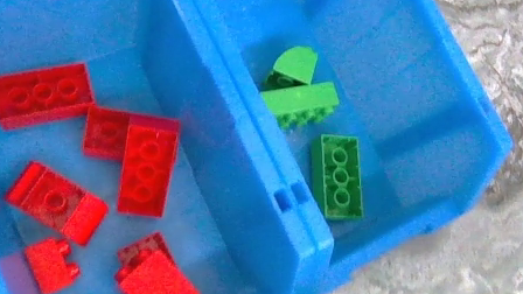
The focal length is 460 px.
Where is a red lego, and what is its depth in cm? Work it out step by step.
Pixel: (41, 96)
Endpoints: (37, 69), (47, 121)
Size in the image = sqrt((47 - 37)**2 + (121 - 69)**2) = 53 px
Physical size ~ 3.6 cm
Distance from the camera = focal length * physical size / size in the image = 460 * 3.6 / 53 = 31.2 cm
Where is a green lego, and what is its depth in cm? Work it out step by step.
Pixel: (336, 181)
Endpoints: (333, 136), (339, 218)
Size in the image = sqrt((339 - 333)**2 + (218 - 136)**2) = 82 px
Physical size ~ 6.5 cm
Distance from the camera = focal length * physical size / size in the image = 460 * 6.5 / 82 = 36.5 cm
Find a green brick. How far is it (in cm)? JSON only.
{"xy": [302, 105], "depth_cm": 34.3}
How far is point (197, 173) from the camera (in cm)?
33.3
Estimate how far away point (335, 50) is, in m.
0.382
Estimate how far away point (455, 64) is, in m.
0.287
